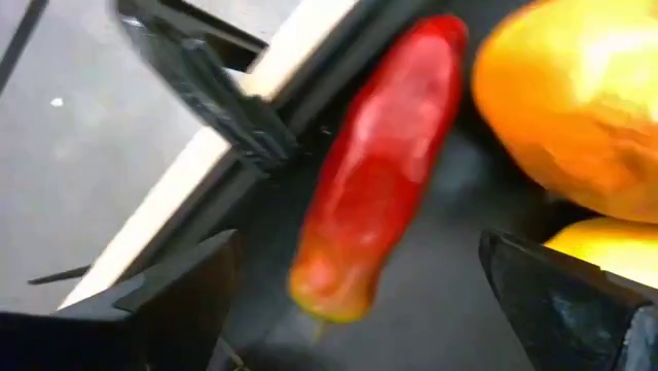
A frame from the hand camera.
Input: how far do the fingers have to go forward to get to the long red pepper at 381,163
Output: Looks like 2.3 centimeters.
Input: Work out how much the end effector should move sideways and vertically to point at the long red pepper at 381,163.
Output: 0.6 centimeters right and 2.0 centimeters up to line up with the long red pepper at 381,163.
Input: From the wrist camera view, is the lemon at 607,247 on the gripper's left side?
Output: no
